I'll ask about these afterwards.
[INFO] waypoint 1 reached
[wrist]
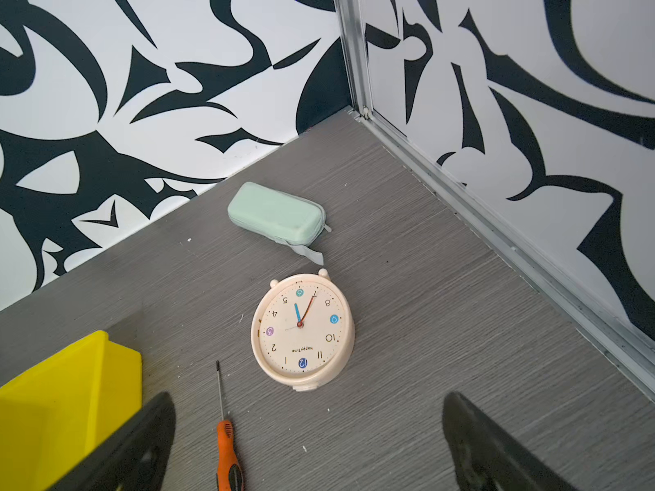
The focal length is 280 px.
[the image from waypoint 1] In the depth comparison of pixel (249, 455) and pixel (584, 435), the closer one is pixel (584, 435).
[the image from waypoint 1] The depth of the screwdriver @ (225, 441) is 295 millimetres.
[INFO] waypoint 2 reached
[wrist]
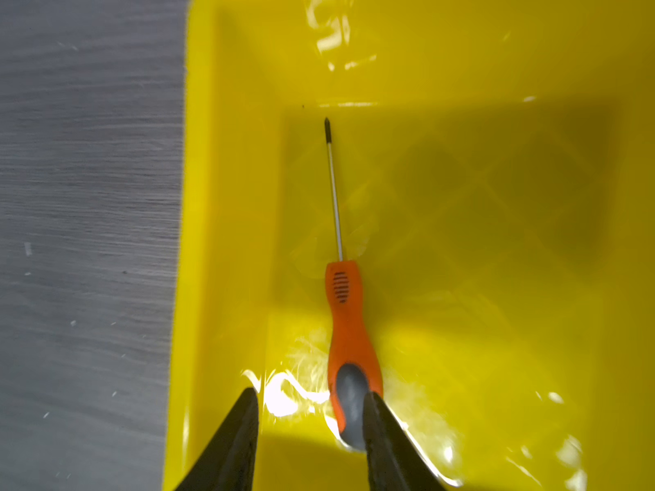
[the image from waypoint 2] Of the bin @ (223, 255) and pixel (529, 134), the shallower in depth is the bin @ (223, 255).
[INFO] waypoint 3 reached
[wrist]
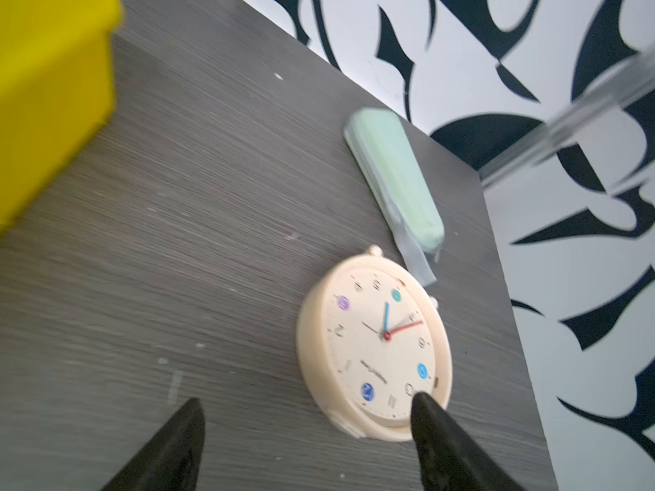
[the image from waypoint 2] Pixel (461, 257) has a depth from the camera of 136 millimetres.
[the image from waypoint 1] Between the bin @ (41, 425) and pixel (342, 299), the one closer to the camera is pixel (342, 299).
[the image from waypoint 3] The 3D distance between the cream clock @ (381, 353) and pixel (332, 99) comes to 300 millimetres.
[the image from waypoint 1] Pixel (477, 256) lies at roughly 340 millimetres from the camera.
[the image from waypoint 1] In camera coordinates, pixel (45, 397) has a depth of 376 millimetres.
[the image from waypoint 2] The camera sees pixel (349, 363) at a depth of 134 millimetres.
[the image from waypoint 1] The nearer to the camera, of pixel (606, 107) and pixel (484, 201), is pixel (606, 107).
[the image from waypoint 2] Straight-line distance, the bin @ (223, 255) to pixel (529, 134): 143 millimetres.
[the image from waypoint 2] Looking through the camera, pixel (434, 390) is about 141 millimetres away.
